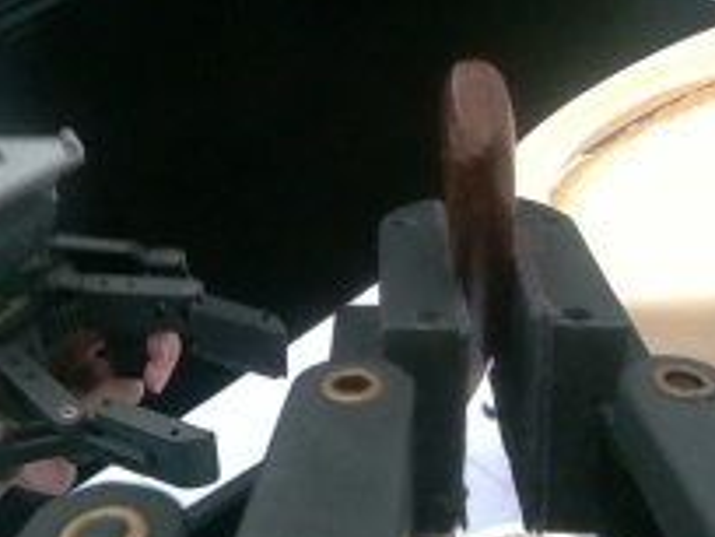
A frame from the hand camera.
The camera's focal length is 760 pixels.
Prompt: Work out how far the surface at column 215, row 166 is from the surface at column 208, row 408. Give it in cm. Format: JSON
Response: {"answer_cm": 73.0}

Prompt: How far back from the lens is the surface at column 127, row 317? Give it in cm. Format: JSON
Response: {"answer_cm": 29.6}

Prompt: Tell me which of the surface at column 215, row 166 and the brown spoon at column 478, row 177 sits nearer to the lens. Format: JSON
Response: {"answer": "brown spoon at column 478, row 177"}

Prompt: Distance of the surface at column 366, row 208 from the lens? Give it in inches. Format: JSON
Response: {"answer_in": 53.7}

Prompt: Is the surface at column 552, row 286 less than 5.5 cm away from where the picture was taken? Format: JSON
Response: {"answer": false}

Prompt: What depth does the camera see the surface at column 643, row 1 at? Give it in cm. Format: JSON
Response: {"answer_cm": 148.2}

